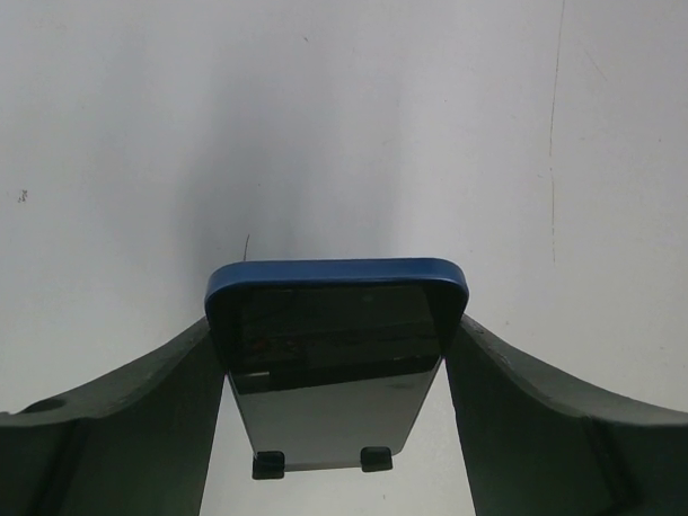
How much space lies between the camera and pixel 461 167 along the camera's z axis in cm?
30.1

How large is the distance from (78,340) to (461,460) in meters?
0.262

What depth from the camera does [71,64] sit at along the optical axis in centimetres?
27.7

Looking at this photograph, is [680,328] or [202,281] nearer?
[202,281]

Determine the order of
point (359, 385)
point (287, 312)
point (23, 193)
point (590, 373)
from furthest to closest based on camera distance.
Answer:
1. point (590, 373)
2. point (23, 193)
3. point (359, 385)
4. point (287, 312)

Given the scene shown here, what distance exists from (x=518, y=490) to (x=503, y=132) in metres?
0.268

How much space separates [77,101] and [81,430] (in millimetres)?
280

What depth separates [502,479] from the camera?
9.3cm

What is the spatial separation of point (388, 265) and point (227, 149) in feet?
0.666

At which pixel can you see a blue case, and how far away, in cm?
(334,335), 13.1 cm

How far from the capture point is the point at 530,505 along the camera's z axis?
3.13 inches

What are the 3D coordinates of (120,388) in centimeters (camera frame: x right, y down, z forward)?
(-4.3, 2.5, 8.4)

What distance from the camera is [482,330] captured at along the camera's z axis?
11.9cm

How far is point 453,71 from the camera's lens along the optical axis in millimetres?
303

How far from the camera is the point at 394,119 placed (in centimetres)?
29.8

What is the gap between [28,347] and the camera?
0.271 metres

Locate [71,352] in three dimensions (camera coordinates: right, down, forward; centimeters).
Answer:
(-17.1, 5.9, 27.3)

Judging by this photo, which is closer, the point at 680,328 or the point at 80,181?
the point at 80,181
